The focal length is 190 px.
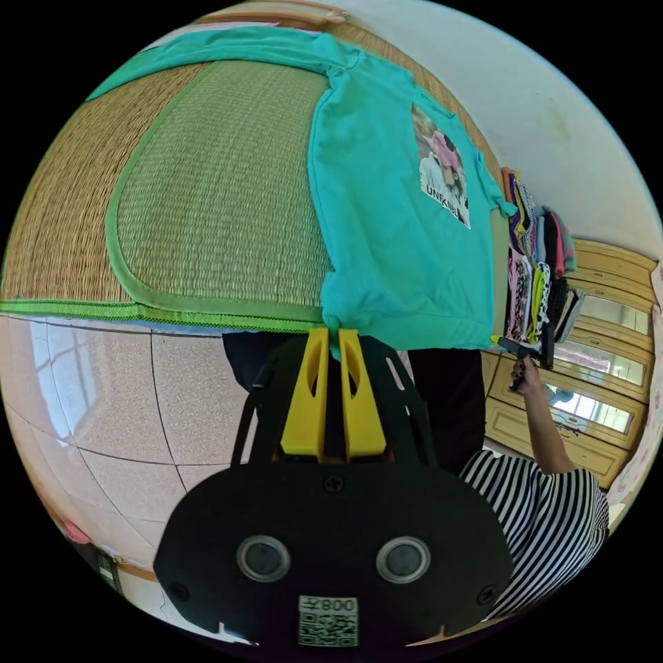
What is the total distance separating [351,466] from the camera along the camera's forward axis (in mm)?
52

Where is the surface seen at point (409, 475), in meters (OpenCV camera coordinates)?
(0.023, 0.042, 0.048)

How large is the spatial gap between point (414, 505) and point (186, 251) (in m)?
0.231

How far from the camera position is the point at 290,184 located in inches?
6.94

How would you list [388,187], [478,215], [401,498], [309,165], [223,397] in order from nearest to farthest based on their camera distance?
1. [401,498]
2. [309,165]
3. [388,187]
4. [478,215]
5. [223,397]

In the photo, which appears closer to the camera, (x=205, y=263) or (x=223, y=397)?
(x=205, y=263)

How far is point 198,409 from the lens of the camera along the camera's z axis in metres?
0.733

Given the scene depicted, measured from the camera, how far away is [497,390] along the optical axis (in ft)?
4.934

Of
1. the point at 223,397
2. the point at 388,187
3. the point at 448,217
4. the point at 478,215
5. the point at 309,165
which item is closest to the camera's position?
the point at 309,165

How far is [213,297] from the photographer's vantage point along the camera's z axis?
0.534 ft

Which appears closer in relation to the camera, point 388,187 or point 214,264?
point 214,264

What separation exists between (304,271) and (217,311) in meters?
0.101

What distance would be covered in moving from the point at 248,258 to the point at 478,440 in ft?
2.364

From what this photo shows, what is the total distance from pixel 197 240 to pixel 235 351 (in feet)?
0.582

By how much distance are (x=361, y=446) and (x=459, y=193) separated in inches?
23.51

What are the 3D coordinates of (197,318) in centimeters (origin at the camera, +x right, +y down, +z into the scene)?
(-13.4, -2.0, 16.2)

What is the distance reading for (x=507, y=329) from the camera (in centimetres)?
78.0

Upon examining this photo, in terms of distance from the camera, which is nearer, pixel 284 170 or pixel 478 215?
pixel 284 170

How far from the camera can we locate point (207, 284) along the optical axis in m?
0.158

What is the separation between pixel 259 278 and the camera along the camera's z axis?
181mm

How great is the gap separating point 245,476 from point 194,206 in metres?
0.220

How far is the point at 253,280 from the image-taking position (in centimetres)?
17.9

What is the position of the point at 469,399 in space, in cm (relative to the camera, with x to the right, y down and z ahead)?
(43.2, 19.3, 51.7)
